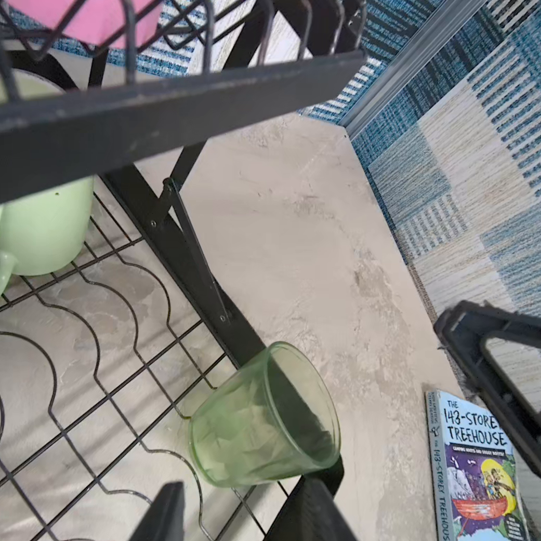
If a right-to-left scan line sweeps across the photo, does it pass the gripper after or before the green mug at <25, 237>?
before

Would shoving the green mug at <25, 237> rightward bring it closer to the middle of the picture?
yes

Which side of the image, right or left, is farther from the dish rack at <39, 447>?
right

